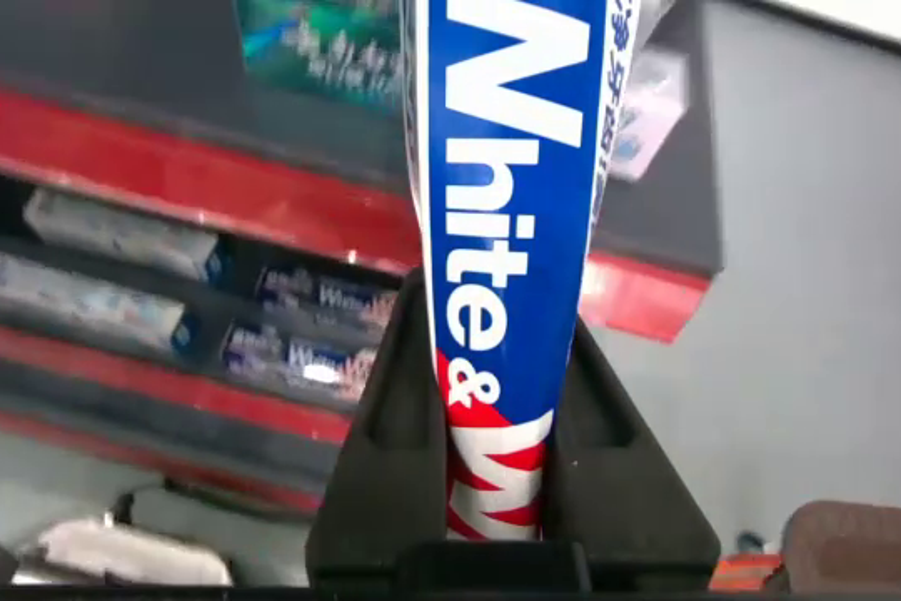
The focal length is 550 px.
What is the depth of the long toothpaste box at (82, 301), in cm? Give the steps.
Actual size ≈ 6.4 cm
Edge pixels: (76, 326), (89, 278)
Size in pixels = √((89 - 76)² + (326 - 278)²) = 50 px
Depth = focal length · actual size / size in pixels = 550 · 6.4 / 50 = 70.4 cm
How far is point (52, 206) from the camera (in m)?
0.722
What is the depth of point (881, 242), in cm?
169.2
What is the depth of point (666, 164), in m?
0.312
